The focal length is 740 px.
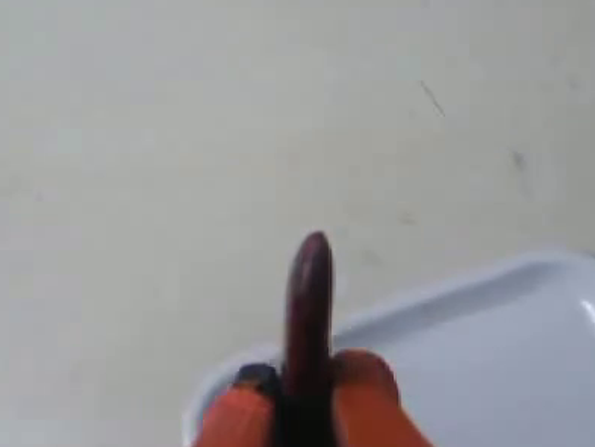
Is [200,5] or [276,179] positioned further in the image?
[200,5]

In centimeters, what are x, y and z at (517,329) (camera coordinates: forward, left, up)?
(32.6, -9.6, -4.6)

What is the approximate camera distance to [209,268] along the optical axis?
37.5 cm

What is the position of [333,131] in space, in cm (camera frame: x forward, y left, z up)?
(39.7, -1.9, 4.9)

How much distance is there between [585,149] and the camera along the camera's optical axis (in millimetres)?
359

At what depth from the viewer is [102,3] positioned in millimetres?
474

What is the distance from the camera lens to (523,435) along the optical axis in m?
0.31

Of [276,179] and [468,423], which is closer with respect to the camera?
[468,423]

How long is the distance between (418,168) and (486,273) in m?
0.07

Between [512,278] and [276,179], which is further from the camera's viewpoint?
[276,179]

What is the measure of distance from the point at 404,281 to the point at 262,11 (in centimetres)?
19.6

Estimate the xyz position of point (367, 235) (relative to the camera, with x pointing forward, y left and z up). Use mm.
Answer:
(365, -34, -6)

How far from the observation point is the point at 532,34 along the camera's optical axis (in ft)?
1.30

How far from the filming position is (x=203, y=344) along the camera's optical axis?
357mm

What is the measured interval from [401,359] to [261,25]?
0.22 m

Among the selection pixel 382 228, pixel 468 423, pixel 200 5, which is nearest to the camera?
pixel 468 423

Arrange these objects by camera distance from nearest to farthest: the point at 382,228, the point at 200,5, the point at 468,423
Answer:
the point at 468,423, the point at 382,228, the point at 200,5

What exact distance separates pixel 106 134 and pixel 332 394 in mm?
347

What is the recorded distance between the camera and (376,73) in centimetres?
40.8

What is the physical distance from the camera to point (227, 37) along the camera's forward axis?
0.44 metres

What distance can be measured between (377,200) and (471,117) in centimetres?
6.5

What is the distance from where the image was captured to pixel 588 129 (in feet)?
1.19

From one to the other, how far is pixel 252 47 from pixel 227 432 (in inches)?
14.42
